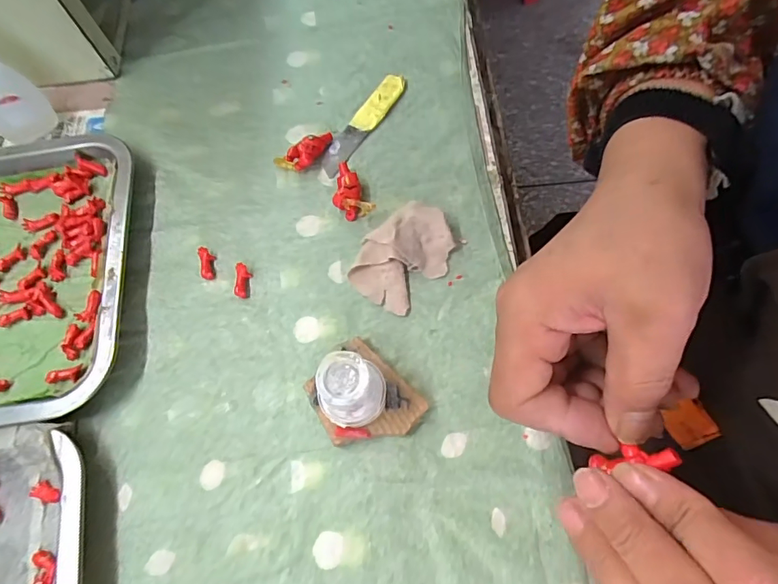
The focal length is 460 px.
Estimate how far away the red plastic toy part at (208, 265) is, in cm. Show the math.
Edges: (205, 247), (209, 280)
Physical span ≈ 2.3 cm
Apparent span = √((209 - 205)² + (280 - 247)²) = 33 px
Distance = focal length · physical span / apparent span = 460 · 2.3 / 33 = 32.1 cm
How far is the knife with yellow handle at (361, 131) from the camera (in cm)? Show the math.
Edges: (402, 76), (323, 170)
Physical span ≈ 9.5 cm
Apparent span = √((402 - 323)² + (170 - 76)²) = 123 px
Distance = focal length · physical span / apparent span = 460 · 9.5 / 123 = 35.5 cm
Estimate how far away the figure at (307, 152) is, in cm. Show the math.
Edges: (281, 168), (331, 132)
Physical span ≈ 4.5 cm
Apparent span = √((331 - 281)² + (168 - 132)²) = 62 px
Distance = focal length · physical span / apparent span = 460 · 4.5 / 62 = 33.4 cm
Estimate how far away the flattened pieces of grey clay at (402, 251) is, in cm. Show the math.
Edges: (444, 213), (362, 296)
Physical span ≈ 7.7 cm
Apparent span = √((444 - 362)² + (296 - 213)²) = 117 px
Distance = focal length · physical span / apparent span = 460 · 7.7 / 117 = 30.3 cm
